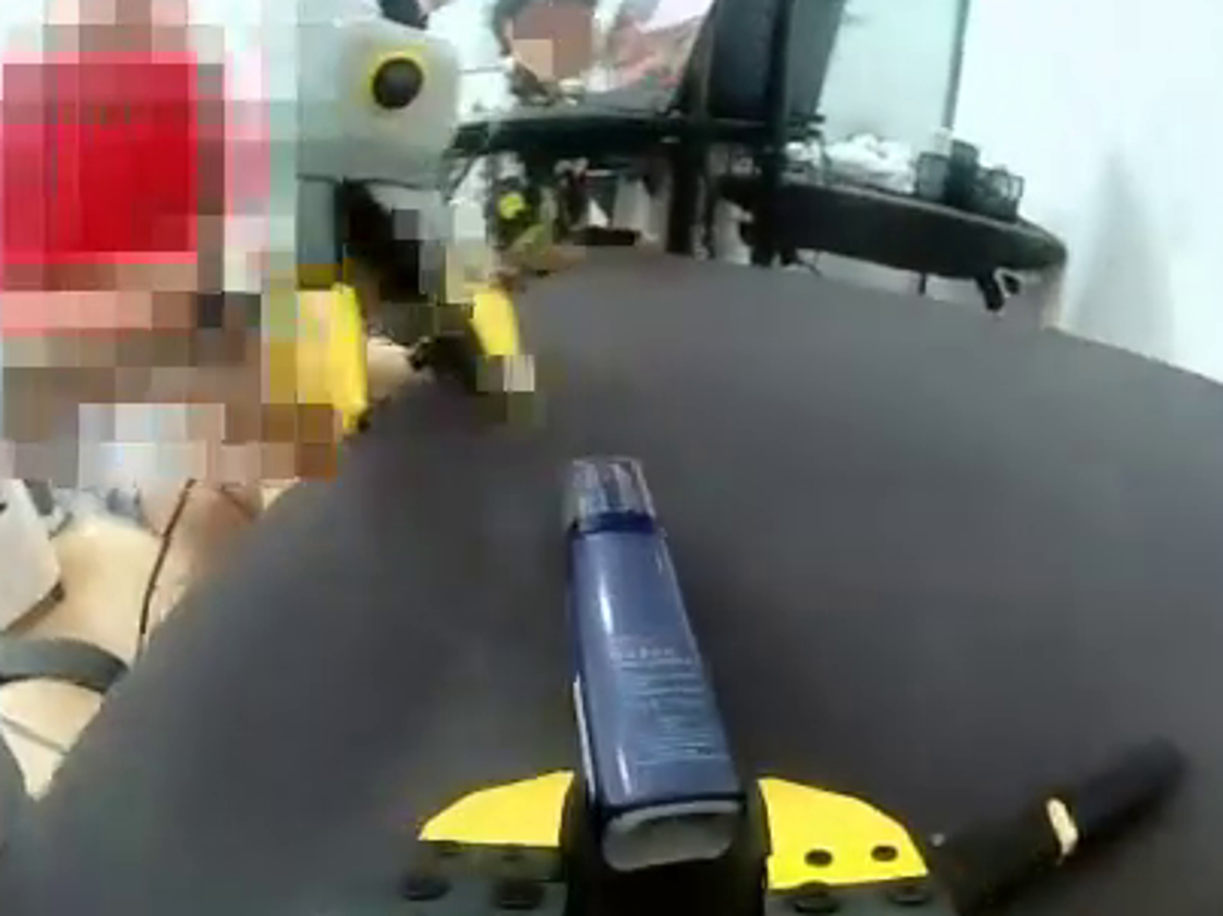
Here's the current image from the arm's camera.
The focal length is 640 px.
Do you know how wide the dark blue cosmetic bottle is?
Close to 2.5 centimeters.
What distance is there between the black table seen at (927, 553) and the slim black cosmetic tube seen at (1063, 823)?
Around 11.3 centimeters, point to point.
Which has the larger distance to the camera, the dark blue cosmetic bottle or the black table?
The black table lies farther out.
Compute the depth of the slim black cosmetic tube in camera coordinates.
That's 11.1 centimeters.
